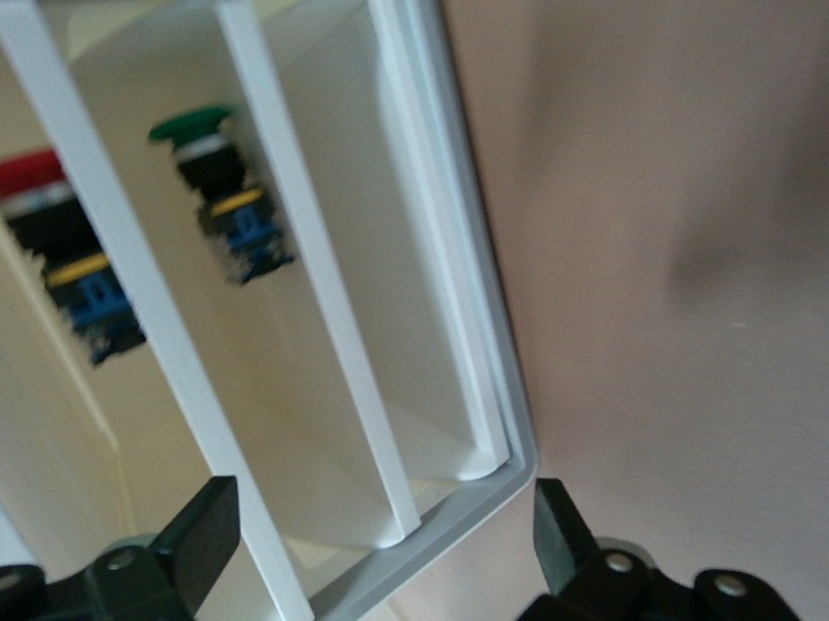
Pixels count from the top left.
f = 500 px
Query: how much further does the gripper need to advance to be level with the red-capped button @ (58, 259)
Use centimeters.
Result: 2.5
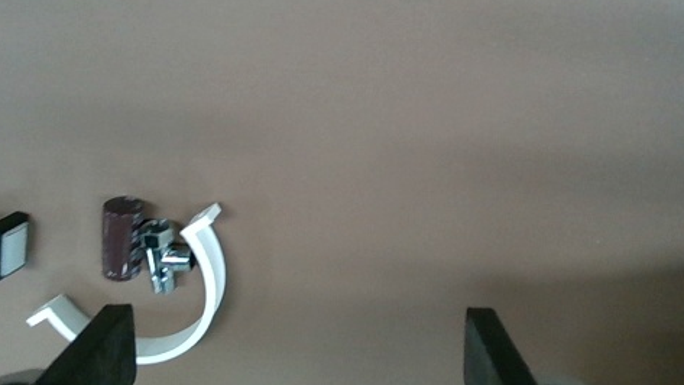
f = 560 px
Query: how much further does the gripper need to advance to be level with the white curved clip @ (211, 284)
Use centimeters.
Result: 26.1
